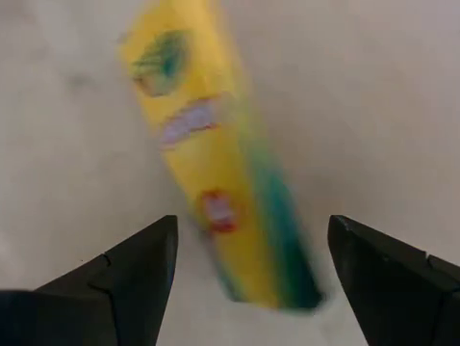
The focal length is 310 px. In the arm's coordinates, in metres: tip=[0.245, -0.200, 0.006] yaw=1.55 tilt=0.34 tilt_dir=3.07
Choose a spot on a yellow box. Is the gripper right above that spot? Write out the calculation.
Yellow box: at (221, 164)
Spot straight below the gripper: (253, 226)
Gap right in the image ~ -0.011 m
Gap up in the image ~ 0.022 m
Image right, in the arm's axes = (cos(yaw), sin(yaw)) = (cos(1.55), sin(1.55)) = (0.021, 1.000)
Image up, in the arm's axes = (-sin(yaw), cos(yaw)) = (-1.000, 0.021)
Move = gap right * image right + gap up * image up = -0.011 * (0.021, 1.000) + 0.022 * (-1.000, 0.021) = (-0.022, -0.011) m
New position = tip + move = (0.245, -0.200) + (-0.022, -0.011) = (0.223, -0.211) m
Length of the move = sqrt((-0.022)**2 + (-0.011)**2) = 0.025 m
Lined up (within 0.02 m)? 0.025 >= 0.02, so no
